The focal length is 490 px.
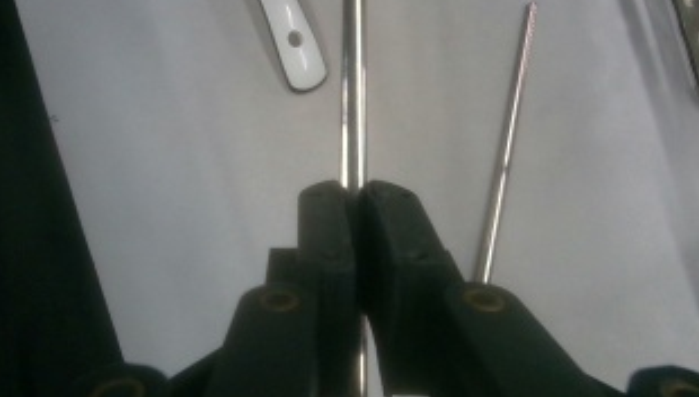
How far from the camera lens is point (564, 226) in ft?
0.72

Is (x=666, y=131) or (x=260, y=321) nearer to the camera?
(x=260, y=321)

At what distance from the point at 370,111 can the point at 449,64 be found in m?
0.04

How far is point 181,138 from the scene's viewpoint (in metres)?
0.19

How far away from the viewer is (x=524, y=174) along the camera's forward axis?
0.707 feet

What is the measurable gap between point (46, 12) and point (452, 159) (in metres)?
0.17

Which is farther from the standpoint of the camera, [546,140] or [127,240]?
[546,140]

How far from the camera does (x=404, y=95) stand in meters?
0.21

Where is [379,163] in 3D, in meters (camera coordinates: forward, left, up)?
(0.205, -0.012, 0.015)

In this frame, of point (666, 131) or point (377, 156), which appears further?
point (666, 131)

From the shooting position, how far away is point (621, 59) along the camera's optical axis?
0.735 ft

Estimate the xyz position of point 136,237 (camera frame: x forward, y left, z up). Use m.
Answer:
(0.187, 0.084, -0.016)

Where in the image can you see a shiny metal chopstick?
[352, 64]

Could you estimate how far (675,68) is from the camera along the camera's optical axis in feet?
0.75

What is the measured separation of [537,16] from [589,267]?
111 millimetres

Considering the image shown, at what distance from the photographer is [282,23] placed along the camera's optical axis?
19.6cm

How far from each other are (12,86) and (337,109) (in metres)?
0.13

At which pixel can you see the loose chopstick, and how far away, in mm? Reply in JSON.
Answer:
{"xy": [508, 131], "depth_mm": 214}

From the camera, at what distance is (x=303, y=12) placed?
19.8 cm
